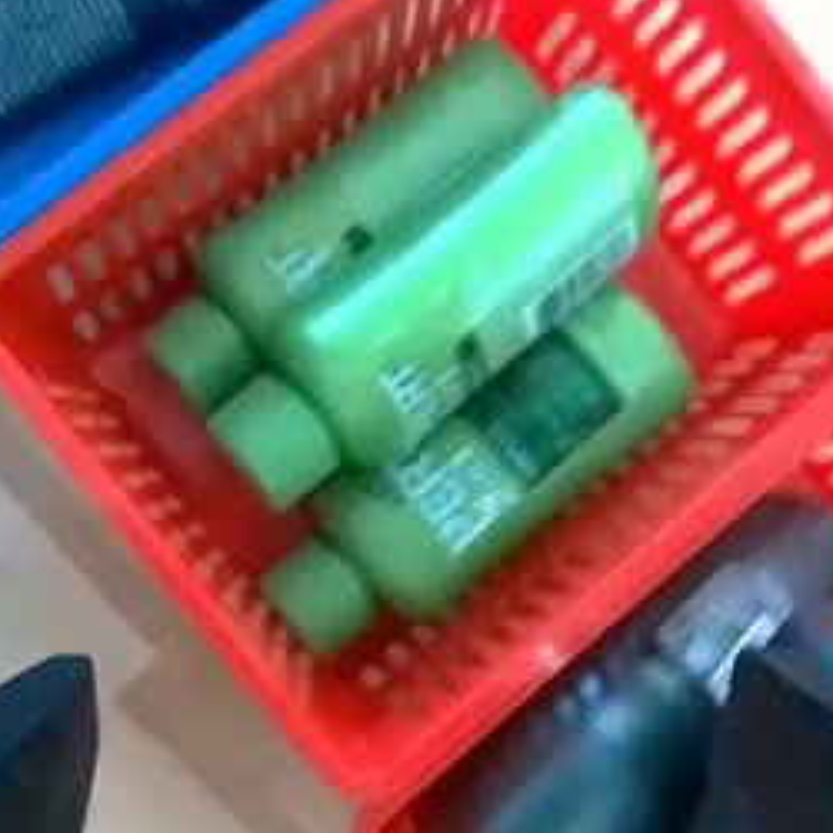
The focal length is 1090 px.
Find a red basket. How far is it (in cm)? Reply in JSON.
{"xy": [794, 281], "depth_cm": 23.2}
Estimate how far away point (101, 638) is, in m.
0.237
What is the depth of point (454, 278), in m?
0.197
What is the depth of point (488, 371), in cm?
21.1
